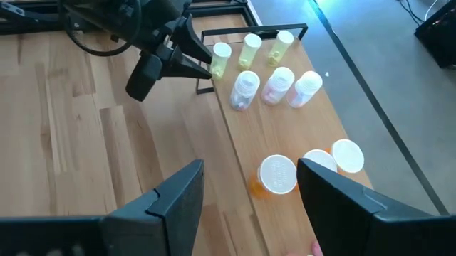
Measure the white-capped bottle at <306, 87> for me, longest side. I need it in meters. 0.065 meters
Can the hand, opened 0.018 meters, get around the white-capped bottle at <306, 87>? Answer yes or no. no
Which has more distance from the camera: the yellow-green medicine bottle at <286, 38> or the cap at <278, 168>? the yellow-green medicine bottle
